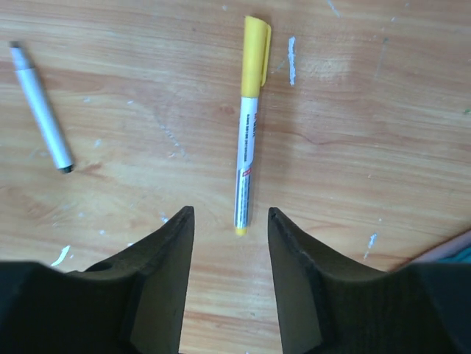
1. The white pen at (x=28, y=77), the yellow-ended pen at (x=257, y=35): which is nearer to the fingertips?
the yellow-ended pen
